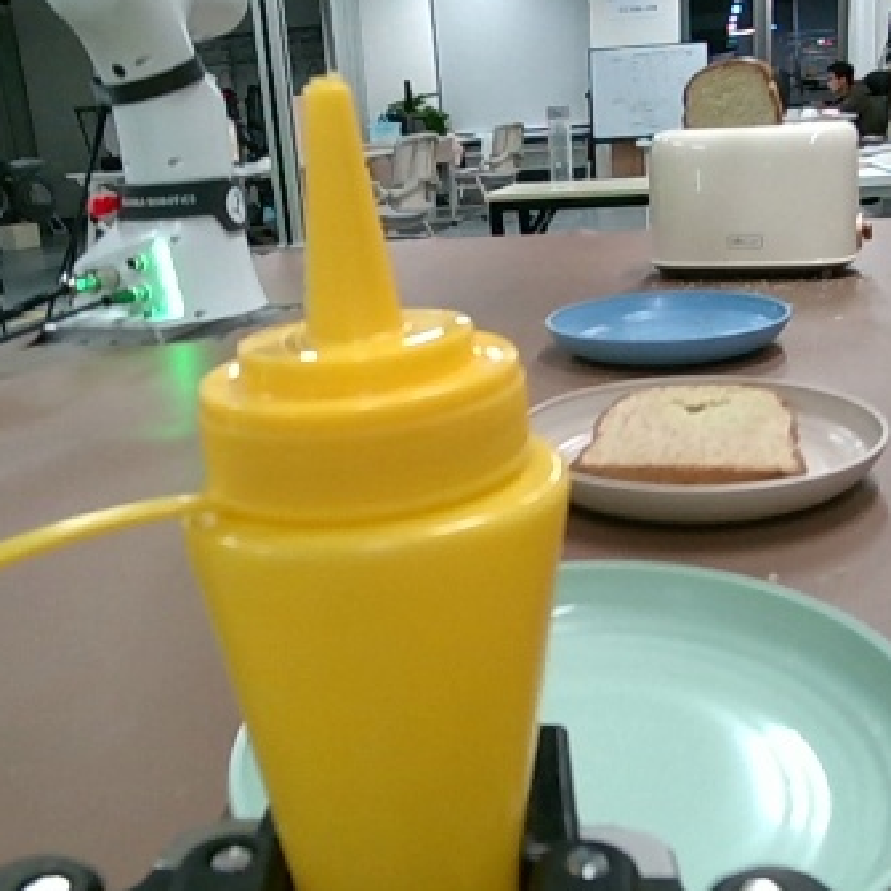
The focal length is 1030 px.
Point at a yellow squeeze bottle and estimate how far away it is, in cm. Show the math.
Location: (376, 546)
Endpoints: (190, 547), (550, 583)
Size in the image = sqrt((550 - 190)**2 + (583 - 547)**2) = 362 px
Actual size ~ 3.7 cm
Distance = focal length * actual size / size in the image = 1030 * 3.7 / 362 = 10.5 cm
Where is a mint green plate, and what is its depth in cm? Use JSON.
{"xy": [748, 727], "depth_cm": 31.6}
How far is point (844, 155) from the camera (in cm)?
111.6
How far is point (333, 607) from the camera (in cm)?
9.8
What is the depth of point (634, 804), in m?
0.28
